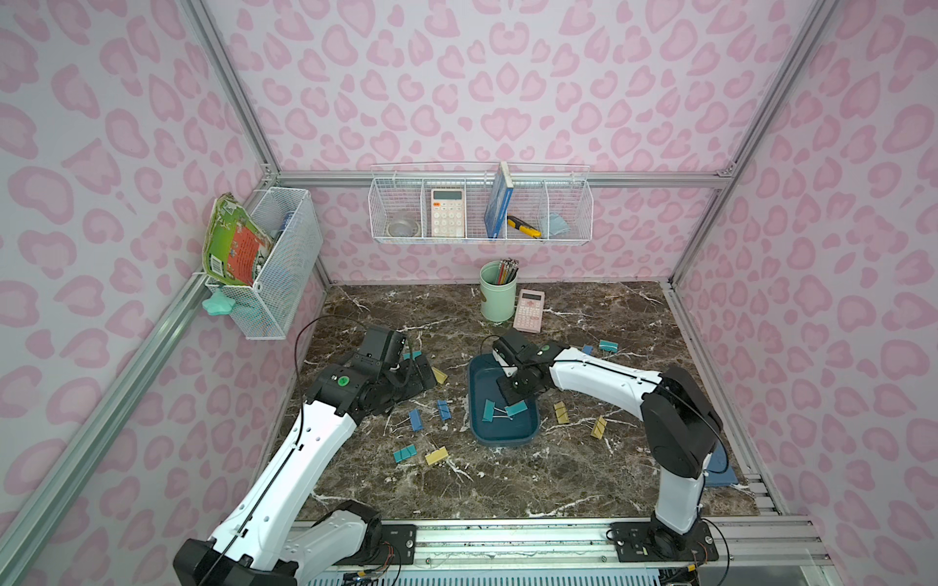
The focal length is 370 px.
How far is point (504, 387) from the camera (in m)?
0.820
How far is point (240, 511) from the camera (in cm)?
40.3
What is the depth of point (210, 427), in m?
0.765
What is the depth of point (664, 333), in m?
1.100
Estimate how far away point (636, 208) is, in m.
1.066
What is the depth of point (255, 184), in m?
0.902
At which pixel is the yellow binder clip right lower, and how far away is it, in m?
(599, 428), 0.891 m
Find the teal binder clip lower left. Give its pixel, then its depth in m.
(410, 451), 0.869 m
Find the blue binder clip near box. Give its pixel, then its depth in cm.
(442, 406), 93.9 cm
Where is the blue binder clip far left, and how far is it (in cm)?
(415, 415), 92.4 cm
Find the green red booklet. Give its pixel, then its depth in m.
(235, 247), 0.750 m
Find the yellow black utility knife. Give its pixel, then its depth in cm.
(522, 226), 98.0 cm
